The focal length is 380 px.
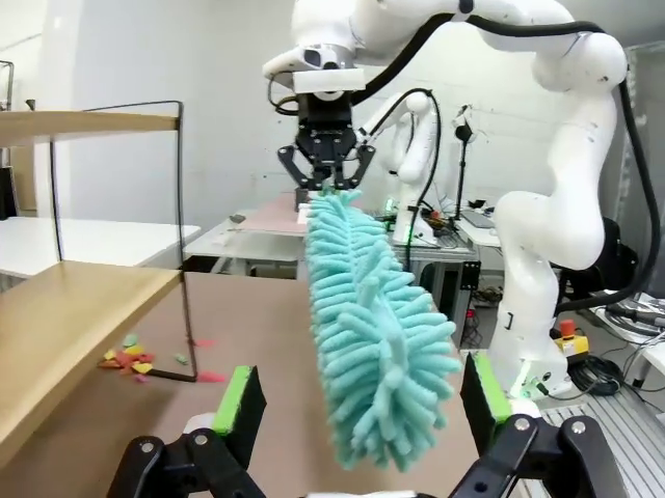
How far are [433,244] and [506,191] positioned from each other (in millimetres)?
2017

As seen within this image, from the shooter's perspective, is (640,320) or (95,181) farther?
(95,181)

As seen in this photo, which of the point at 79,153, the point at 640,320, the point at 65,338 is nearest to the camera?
the point at 65,338

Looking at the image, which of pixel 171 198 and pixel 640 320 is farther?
pixel 171 198

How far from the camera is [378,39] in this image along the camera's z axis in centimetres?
44.9

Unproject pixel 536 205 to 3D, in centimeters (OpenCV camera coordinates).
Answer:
(36.4, -8.8, 60.5)

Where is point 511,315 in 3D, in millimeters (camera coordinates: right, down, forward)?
(335, 115, 650)

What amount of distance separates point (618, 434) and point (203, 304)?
872 mm

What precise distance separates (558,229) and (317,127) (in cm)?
42.0

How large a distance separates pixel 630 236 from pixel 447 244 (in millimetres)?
2237

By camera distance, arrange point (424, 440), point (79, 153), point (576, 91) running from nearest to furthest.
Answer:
point (424, 440)
point (576, 91)
point (79, 153)

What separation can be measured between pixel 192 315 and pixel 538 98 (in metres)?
3.64

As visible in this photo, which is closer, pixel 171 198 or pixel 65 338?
pixel 65 338

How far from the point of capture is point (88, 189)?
1.69 m

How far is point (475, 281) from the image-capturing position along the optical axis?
177.0 cm

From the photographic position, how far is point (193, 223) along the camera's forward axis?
329.5 centimetres

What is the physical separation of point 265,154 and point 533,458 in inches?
134.20

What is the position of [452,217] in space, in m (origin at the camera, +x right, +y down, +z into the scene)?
(0.734, -0.233, 2.242)

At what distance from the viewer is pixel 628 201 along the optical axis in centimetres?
262.2

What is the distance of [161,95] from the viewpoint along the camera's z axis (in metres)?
2.35

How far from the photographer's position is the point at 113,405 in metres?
0.40

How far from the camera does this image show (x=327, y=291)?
0.809 feet

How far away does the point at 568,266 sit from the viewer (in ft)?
1.81
